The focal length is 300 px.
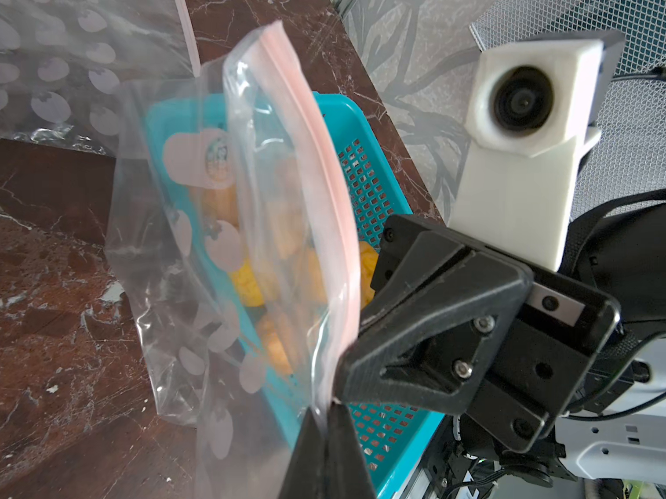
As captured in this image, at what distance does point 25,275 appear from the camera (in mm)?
229

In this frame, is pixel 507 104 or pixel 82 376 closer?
pixel 507 104

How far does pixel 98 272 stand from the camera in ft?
0.846

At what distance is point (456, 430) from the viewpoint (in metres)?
0.437

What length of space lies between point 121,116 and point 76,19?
0.104 metres

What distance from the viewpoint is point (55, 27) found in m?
0.281

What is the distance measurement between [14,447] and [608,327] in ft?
1.155

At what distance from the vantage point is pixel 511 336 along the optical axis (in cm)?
12.8

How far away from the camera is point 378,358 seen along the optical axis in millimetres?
91

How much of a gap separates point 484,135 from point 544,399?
102 mm

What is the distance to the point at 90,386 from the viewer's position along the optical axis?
232 millimetres

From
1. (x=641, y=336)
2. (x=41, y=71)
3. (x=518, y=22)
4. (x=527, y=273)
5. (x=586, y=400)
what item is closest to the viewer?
(x=527, y=273)

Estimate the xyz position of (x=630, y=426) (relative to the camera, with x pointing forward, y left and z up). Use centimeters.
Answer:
(29.7, -29.6, -16.6)

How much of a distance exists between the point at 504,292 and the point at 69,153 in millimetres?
362

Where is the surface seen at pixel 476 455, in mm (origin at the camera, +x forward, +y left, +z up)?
(422, -205, -276)

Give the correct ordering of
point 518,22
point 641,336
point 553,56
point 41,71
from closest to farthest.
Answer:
point 553,56 < point 641,336 < point 41,71 < point 518,22

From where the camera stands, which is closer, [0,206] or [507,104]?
[507,104]

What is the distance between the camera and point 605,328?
0.111 metres

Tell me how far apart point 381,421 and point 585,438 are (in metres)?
0.218

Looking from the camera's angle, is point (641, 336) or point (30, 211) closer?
point (641, 336)

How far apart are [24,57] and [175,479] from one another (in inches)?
14.52

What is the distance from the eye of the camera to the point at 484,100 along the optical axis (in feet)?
0.359

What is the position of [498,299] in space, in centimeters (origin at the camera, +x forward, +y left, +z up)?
(10.7, -6.0, -1.7)
